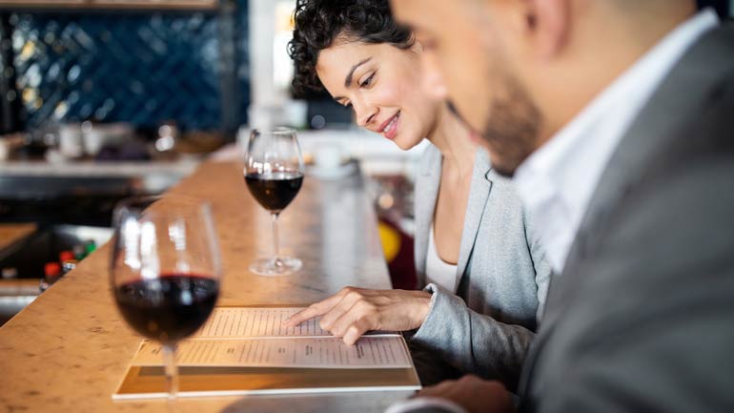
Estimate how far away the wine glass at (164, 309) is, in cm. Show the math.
Endpoints: (171, 196), (171, 397)
Real size ≈ 22.7 cm
Size in the image = 397 − 196 = 201 px
Focal length ≈ 640 px
Distance from the camera = focal length × real size ÷ size in the image = 640 × 22.7 ÷ 201 = 72.3 cm
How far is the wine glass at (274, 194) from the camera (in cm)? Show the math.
Endpoints: (271, 127), (280, 275)
Real size ≈ 33.4 cm
Size in the image = √((280 − 271)² + (275 − 127)²) = 148 px
Distance from the camera = focal length × real size ÷ size in the image = 640 × 33.4 ÷ 148 = 144.4 cm
